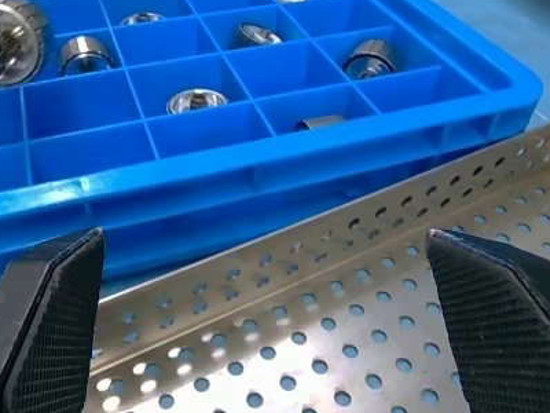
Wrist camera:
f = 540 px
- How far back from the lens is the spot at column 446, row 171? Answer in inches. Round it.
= 10
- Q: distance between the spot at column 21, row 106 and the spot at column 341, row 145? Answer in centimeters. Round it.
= 16
